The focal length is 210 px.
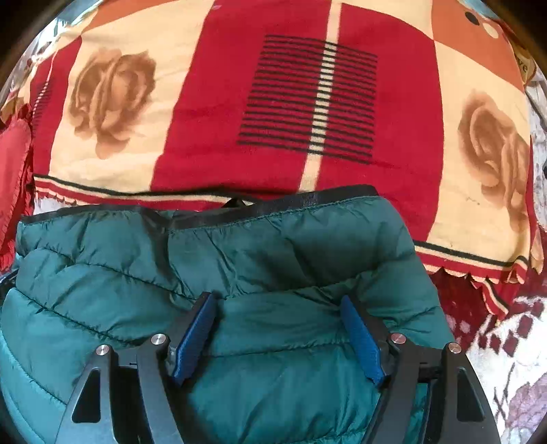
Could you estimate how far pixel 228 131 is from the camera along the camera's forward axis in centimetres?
16.4

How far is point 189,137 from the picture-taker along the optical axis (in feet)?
0.543

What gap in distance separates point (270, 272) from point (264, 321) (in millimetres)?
27

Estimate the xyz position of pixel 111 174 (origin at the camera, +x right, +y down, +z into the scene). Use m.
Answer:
(-0.186, -0.077, 0.176)

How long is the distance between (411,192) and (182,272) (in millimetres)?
202

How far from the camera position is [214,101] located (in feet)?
0.518

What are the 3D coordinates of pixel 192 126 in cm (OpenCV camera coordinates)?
(-7.7, -10.7, 16.3)

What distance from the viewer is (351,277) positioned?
118 mm

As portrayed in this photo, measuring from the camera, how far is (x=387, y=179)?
0.541ft

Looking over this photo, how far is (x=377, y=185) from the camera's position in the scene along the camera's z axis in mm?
167

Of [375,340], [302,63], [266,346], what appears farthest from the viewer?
[302,63]

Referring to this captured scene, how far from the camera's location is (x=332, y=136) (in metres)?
0.161

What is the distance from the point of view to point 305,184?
17.0cm

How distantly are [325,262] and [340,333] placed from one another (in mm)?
41

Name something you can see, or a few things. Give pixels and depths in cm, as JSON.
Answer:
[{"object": "jacket", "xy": [239, 246], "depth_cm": 11.9}]

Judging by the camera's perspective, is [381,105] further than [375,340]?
Yes

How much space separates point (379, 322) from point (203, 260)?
10.0cm

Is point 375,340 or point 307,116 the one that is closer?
point 375,340
